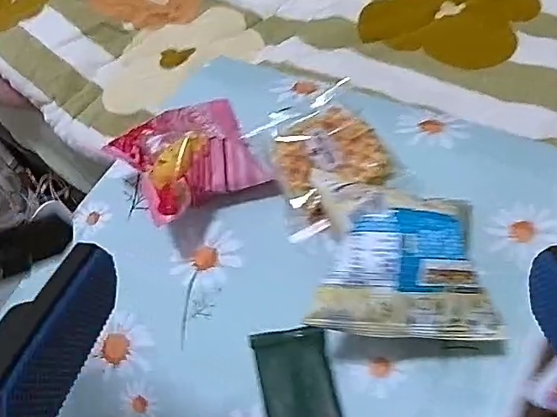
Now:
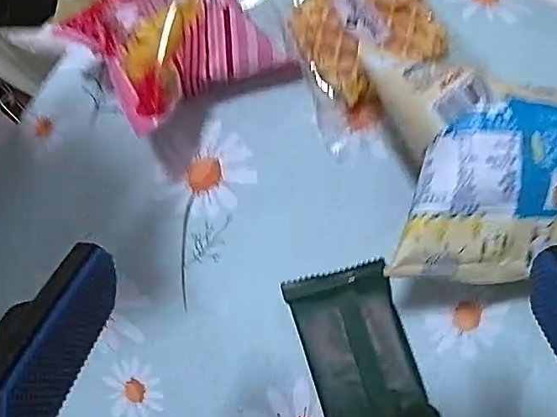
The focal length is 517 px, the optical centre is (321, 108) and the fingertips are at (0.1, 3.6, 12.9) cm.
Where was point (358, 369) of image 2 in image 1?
[296, 399]
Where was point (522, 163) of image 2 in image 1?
[401, 253]
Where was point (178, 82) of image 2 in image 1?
[187, 193]
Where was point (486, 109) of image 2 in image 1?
[376, 215]
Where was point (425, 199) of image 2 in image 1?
[331, 275]
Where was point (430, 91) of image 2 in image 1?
[346, 203]
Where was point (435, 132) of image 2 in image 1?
[345, 231]
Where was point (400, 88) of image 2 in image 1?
[329, 201]
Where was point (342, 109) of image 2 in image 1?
[307, 215]
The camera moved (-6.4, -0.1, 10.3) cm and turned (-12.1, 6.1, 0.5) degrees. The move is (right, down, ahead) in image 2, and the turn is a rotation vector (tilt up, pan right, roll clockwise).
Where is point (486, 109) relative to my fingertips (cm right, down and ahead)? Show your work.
Same point in image 1: (376, 215)
Lens distortion: small
With the camera's turn undone = (376, 215) rotated by (12.1, -6.1, -0.5) degrees = (320, 104)
Disparity in x = 320 - 486 = -166 px
Pixels from centre = 320 - 321 = -1 px
Depth = (focal length × move right - pixels from centre × move ahead) / disparity = (517 × (-6.4) - (-1) × 10.3) / (-166) = (-3308.8 - (-10.3)) / (-166) = -3298.5 / (-166) = 19.9 cm
Right of the camera ≈ 6.6 cm
Down from the camera ≈ 0.0 cm
From the fingertips = (right, down, depth) - fingertips = (6.6, 0.0, 19.9) - (0.1, 3.6, 12.9) = (6.5, -3.6, 7.0) cm
Between the fingers? no
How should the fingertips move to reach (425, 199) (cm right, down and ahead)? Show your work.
Same point in image 1: (331, 275)
Lens distortion: small
With the camera's turn undone = (331, 275) rotated by (12.1, -6.1, -0.5) degrees = (277, 161)
Disparity in x = 277 - 425 = -148 px
Pixels from centre = 277 - 321 = -44 px
Depth = (focal length × move right - pixels from centre × move ahead) / disparity = (517 × (-6.4) - (-44) × 10.3) / (-148) = (-3308.8 - (-453.2)) / (-148) = -2855.6 / (-148) = 19.3 cm
Right of the camera ≈ 4.0 cm
Down from the camera ≈ 3.5 cm
From the fingertips = (right, down, depth) - fingertips = (4.0, 3.5, 19.3) - (0.1, 3.6, 12.9) = (3.9, -0.1, 6.4) cm
Between the fingers? no
